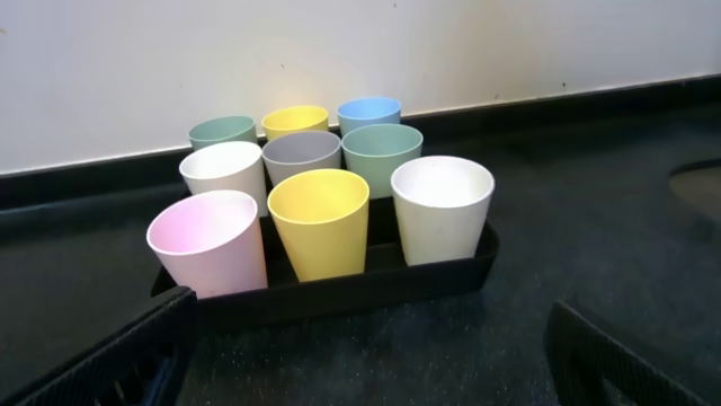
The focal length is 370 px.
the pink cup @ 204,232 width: 3 in
